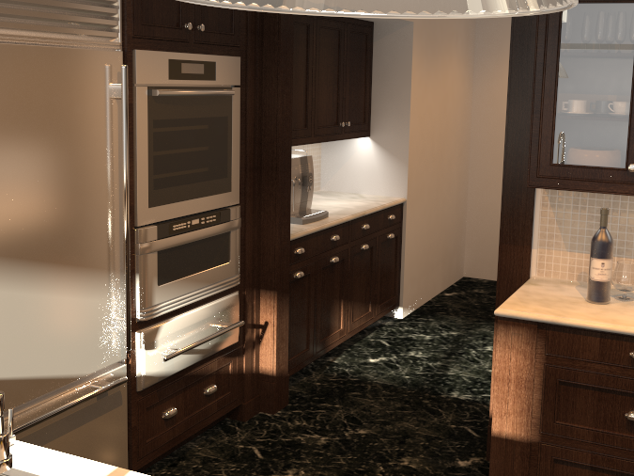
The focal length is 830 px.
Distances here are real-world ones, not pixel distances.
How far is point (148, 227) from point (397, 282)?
9.73 ft

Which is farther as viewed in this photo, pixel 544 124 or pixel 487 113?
pixel 487 113

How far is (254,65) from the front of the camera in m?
4.06

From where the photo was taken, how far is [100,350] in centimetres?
330

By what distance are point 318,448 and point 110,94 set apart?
1.93 m

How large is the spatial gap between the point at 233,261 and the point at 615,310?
1.80 meters

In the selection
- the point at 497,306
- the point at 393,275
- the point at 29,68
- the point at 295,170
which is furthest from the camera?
the point at 393,275

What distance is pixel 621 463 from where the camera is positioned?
9.91 feet

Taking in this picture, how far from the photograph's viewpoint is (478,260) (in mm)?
7453

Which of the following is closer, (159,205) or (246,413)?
(159,205)

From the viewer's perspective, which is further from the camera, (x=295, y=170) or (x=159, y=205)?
(x=295, y=170)

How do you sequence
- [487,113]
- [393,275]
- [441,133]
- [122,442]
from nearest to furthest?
1. [122,442]
2. [393,275]
3. [441,133]
4. [487,113]

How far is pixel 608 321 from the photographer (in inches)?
117

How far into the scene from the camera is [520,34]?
3.52 m

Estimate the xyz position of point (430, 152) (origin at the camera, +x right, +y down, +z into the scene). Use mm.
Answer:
(884, -660, 6382)

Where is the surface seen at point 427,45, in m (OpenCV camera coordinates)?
(0.82, -1.43, 6.08)

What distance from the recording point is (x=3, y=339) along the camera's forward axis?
2.86 meters

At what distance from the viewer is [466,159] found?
286 inches

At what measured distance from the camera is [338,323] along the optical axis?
5248mm

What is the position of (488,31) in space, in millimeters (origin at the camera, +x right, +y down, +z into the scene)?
(1494, -1793, 7074)

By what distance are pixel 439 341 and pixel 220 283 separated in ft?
7.23

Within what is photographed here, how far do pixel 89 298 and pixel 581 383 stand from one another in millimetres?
1871

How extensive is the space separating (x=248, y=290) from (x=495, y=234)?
145 inches
